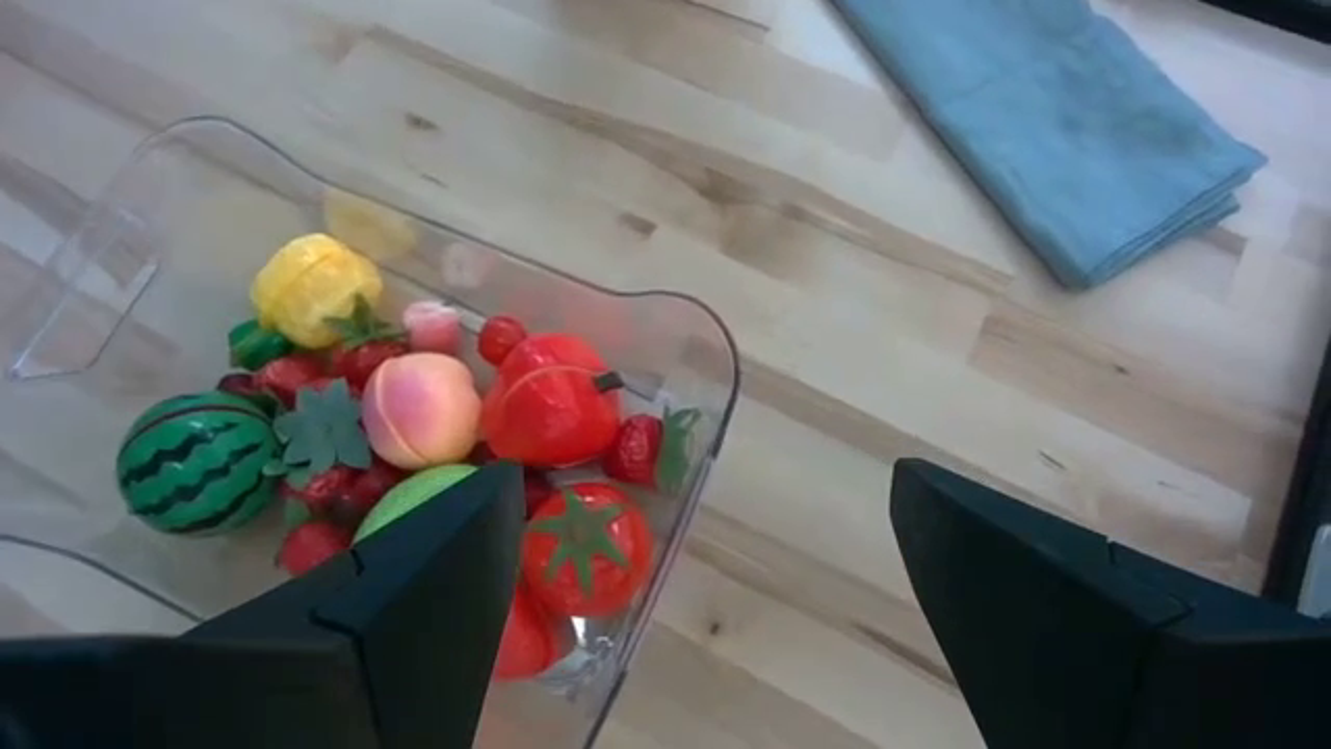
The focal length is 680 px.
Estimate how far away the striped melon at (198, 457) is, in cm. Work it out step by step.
Actual span ≈ 6.0 cm
Edges: (189, 393), (209, 533)
Span in the image = √((209 - 189)² + (533 - 393)²) = 141 px
Distance = focal length · actual span / span in the image = 680 · 6.0 / 141 = 28.9 cm
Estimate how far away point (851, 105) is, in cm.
38.1
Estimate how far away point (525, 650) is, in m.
0.267
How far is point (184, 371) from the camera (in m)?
0.350
